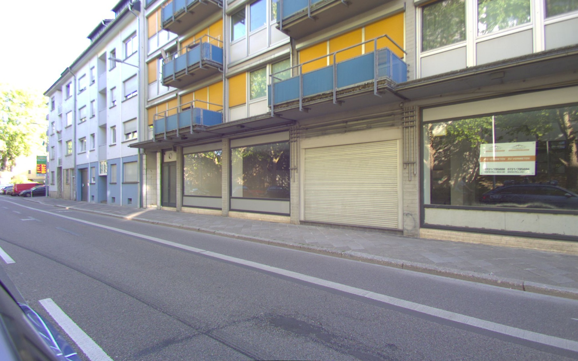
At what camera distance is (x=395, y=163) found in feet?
27.3

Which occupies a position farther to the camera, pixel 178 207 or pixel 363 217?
pixel 178 207

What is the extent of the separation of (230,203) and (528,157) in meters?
10.2

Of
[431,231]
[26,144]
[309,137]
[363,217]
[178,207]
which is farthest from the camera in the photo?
[26,144]

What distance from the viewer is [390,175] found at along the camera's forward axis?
837 centimetres

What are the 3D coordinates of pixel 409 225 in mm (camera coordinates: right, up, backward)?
(3284, -1180, -7898)

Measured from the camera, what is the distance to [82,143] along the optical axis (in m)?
28.8

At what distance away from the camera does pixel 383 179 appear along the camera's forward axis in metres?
8.53

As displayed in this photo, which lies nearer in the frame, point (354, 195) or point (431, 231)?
point (431, 231)

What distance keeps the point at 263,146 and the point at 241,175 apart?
2.01 m

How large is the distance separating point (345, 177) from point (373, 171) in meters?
0.92

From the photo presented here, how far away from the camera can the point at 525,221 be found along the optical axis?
6427mm

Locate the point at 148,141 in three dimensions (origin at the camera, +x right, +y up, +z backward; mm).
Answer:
(-7319, 2006, -16144)

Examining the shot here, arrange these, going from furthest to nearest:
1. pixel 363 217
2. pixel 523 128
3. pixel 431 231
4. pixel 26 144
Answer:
pixel 26 144 > pixel 523 128 > pixel 363 217 > pixel 431 231

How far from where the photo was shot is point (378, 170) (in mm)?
8618

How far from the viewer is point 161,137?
1415 cm

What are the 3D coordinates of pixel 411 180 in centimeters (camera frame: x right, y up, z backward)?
(333, -4, -789)

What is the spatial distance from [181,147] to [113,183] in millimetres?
10170

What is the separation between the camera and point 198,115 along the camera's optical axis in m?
12.3

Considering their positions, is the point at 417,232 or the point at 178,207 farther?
the point at 178,207

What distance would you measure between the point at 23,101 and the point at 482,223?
98.9 m

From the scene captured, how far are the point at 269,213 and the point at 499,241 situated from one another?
720 cm

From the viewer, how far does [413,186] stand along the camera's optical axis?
7856mm
